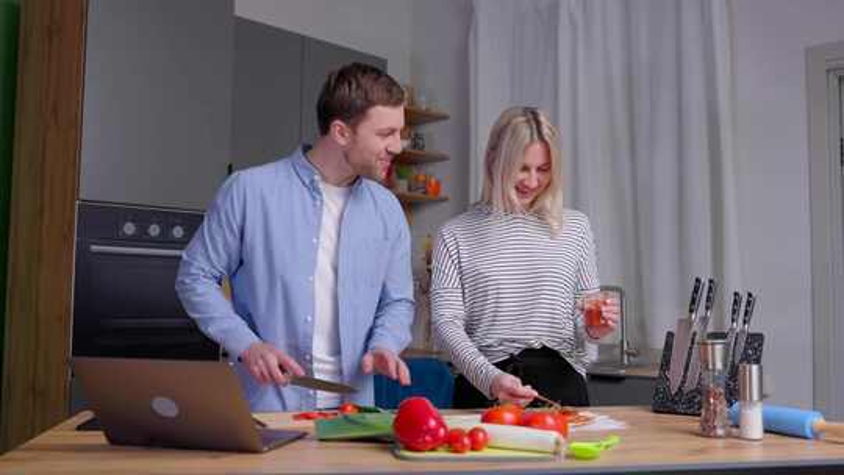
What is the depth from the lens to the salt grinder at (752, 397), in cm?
145.7
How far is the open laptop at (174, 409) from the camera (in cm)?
120.9
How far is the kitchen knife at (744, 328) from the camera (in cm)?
171.4
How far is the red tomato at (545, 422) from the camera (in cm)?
133.9
